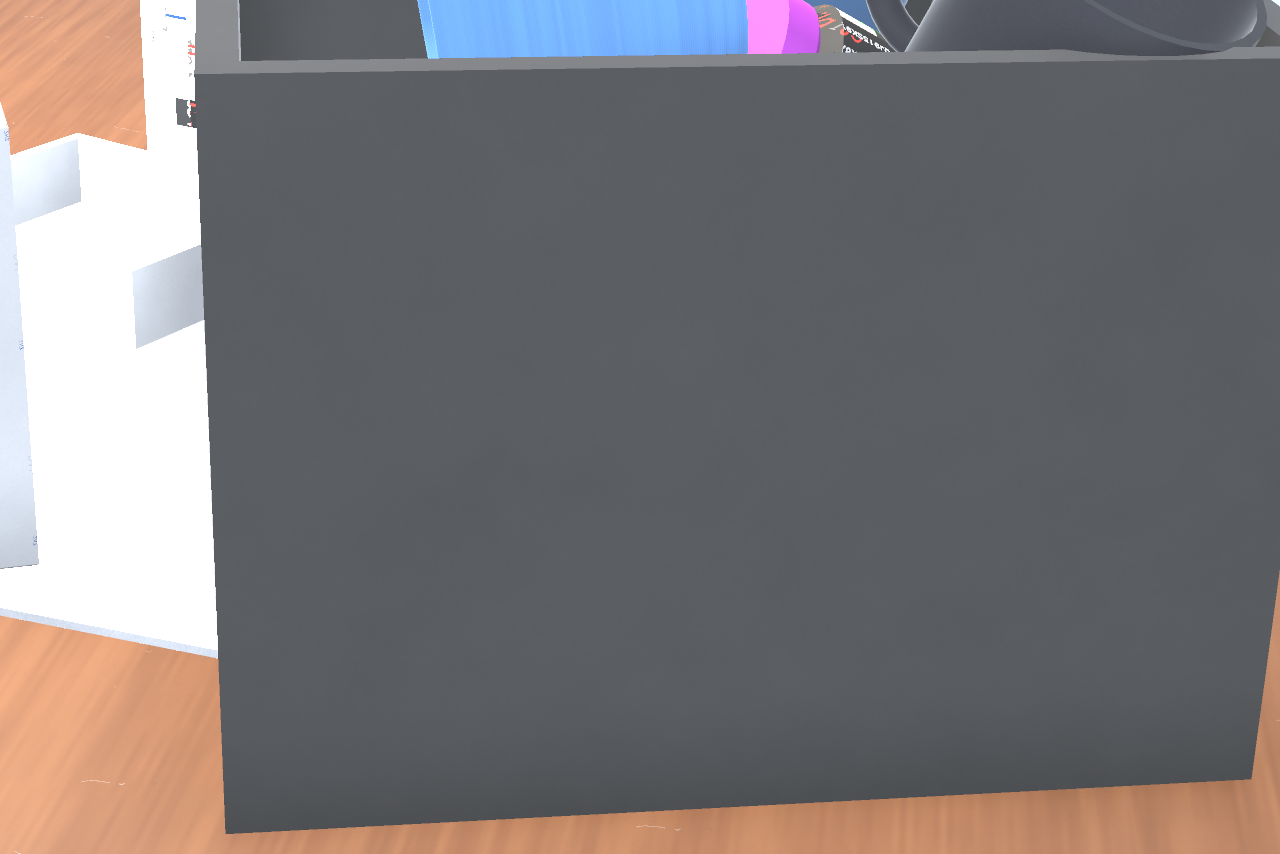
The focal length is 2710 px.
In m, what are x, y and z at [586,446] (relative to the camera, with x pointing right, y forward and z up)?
(-0.014, 0.726, -0.005)

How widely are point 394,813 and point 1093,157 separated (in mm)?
266

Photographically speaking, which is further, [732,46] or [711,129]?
[732,46]

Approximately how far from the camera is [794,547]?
0.75 meters

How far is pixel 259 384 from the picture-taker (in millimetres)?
706

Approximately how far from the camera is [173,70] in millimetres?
1214

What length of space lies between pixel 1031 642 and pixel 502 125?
21.8 cm

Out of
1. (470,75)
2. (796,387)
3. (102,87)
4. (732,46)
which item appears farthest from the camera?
(102,87)

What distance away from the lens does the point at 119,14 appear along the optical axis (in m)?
1.55

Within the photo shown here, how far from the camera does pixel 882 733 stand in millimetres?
776

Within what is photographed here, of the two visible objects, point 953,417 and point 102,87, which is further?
point 102,87

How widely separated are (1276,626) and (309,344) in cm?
36.5

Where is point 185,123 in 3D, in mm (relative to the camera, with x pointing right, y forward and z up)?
(-205, 1221, 137)

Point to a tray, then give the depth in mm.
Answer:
(112, 223), 1210 mm

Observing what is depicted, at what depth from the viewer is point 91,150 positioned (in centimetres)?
122.2

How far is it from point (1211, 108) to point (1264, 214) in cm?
3.5

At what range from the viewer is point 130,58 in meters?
1.47

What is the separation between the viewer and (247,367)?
2.307 ft
